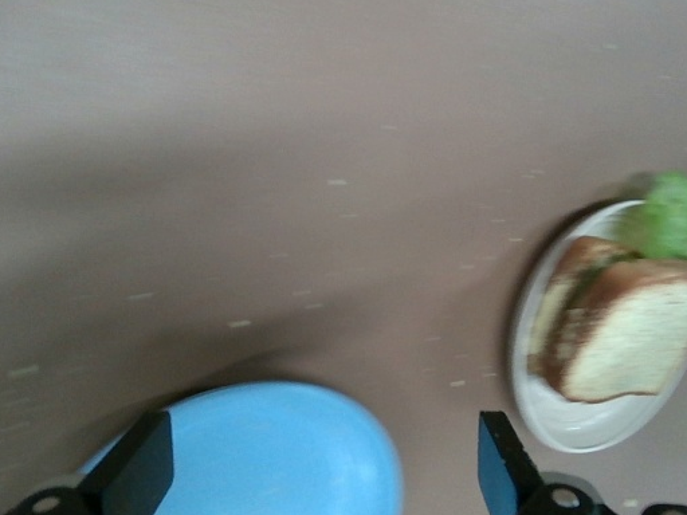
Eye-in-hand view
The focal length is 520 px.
1. I'm about to grab the slice located at (619,341). How wide is it (centimetres)?
11.7
